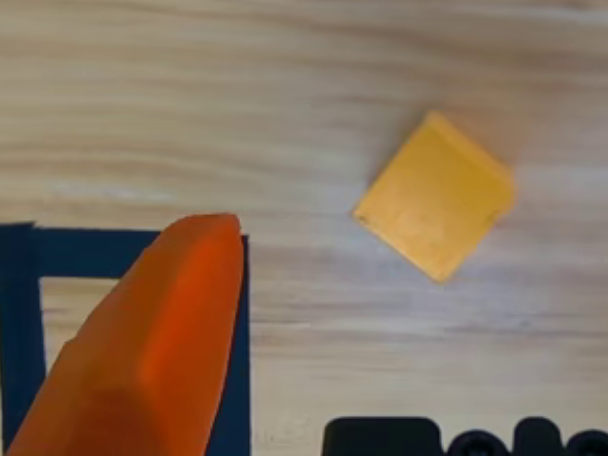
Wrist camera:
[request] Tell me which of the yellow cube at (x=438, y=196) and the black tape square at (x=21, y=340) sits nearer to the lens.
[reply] The yellow cube.
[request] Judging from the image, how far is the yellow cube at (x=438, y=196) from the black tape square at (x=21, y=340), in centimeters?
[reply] Around 17.7 centimetres.
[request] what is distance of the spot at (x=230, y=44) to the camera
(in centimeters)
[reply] Around 30.0 centimetres.
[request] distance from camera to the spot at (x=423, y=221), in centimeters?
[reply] Around 28.3 centimetres.
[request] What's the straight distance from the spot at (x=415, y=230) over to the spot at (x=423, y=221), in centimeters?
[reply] Around 0.4 centimetres.
